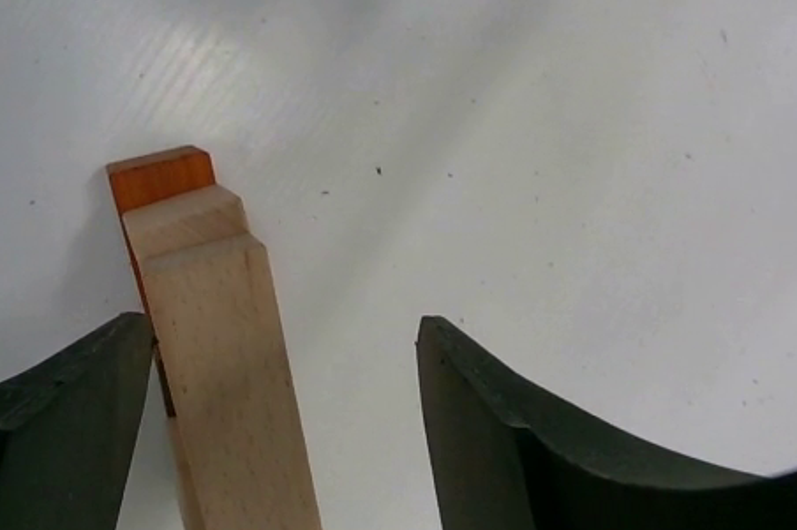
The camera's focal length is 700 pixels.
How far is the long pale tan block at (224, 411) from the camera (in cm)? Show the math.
Actual size ≈ 2.9 cm
Edges: (179, 423), (294, 393)
Size in pixels = √((294 − 179)² + (423 − 393)²) = 119 px
Depth = focal length × actual size ÷ size in pixels = 700 × 2.9 ÷ 119 = 17.1 cm
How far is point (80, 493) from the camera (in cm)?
10.7
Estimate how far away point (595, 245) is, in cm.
28.6
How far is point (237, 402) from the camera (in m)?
0.171
